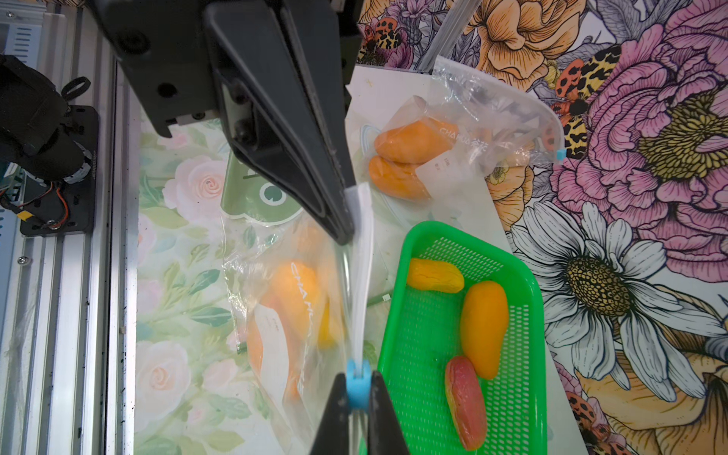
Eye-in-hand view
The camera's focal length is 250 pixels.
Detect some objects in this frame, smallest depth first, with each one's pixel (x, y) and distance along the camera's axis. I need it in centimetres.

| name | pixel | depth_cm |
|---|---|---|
| yellow mango | [484, 324] | 42.2 |
| yellow mango | [420, 141] | 43.3 |
| yellow mango | [423, 274] | 43.7 |
| green plastic basket | [421, 335] | 44.5 |
| yellow mango | [394, 179] | 47.9 |

